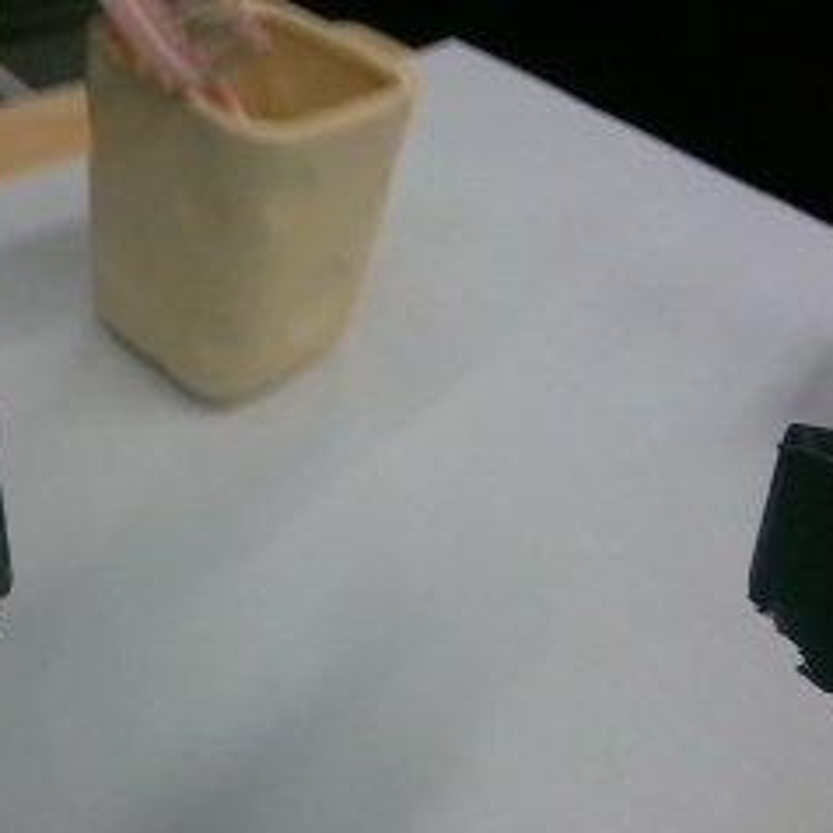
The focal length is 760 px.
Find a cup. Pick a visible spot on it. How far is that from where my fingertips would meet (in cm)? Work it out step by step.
Where the fingertips would meet: at (372, 471), depth ≈ 11.4 cm
Cup: at (243, 194), depth ≈ 21.1 cm
Forward = object depth - fingertip depth = 21.1 - 11.4 = 9.7 cm
Right of the fingertips ≈ -2.8 cm
Down from the fingertips ≈ -7.0 cm
Straight-line distance = sqrt(forward^2 + right^2 + down^2) = sqrt(9.7^2 + (-2.8)^2 + (-7.0)^2) = 12.3 cm
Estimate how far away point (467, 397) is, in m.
0.309
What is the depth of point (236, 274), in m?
0.230
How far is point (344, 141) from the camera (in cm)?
21.7
